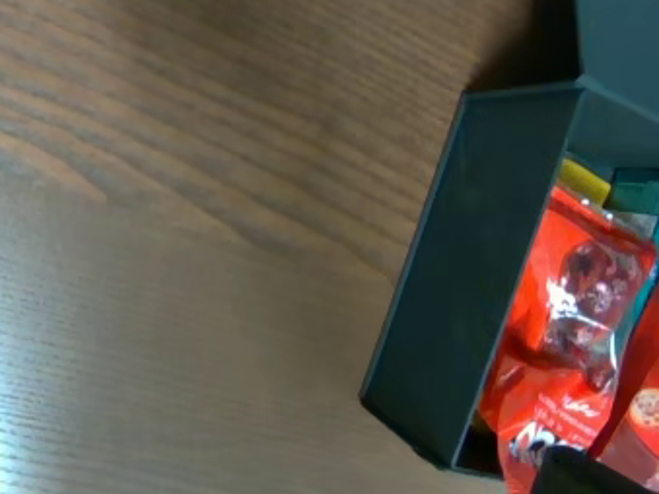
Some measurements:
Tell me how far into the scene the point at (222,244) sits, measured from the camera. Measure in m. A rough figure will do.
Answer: 0.32m.
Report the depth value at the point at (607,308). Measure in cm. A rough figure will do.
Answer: 33cm.
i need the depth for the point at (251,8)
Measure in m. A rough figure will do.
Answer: 0.30m.
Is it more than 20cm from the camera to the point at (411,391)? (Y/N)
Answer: Y.
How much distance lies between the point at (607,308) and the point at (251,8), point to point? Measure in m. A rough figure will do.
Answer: 0.23m.
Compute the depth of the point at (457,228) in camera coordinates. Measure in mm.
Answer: 332mm.
